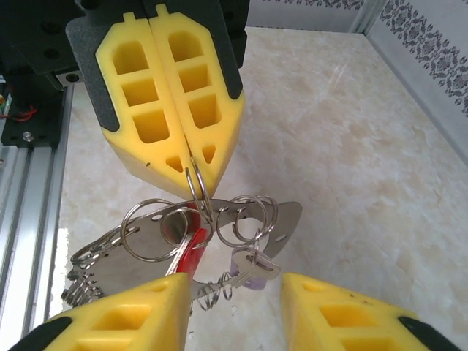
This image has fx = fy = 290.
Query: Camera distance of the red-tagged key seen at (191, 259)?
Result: 4.3 inches
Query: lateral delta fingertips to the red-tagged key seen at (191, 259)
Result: 0.7 inches left
